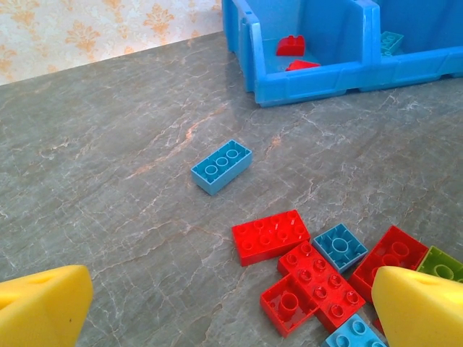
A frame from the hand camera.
To bring the camera into contact with one of the blue lego @ (215, 171) or the blue brick @ (354, 332), which needs less travel? -> the blue brick
On a mirror-reversed display of this view, which side of the blue lego @ (215, 171) would the blue brick @ (354, 332) show up on, left or right? -> left
To push the blue lego @ (215, 171) away from the blue brick @ (354, 332), which side of the blue lego @ (215, 171) does my hand go on, left or right, from the camera's view? -> right
If a scanner read this picture from top to bottom, which of the blue lego @ (215, 171) or the blue brick @ (354, 332) would get scanned last? -> the blue brick
Would a camera move just long enough to touch the blue lego @ (215, 171) be too short to touch the blue brick @ (354, 332)? -> no
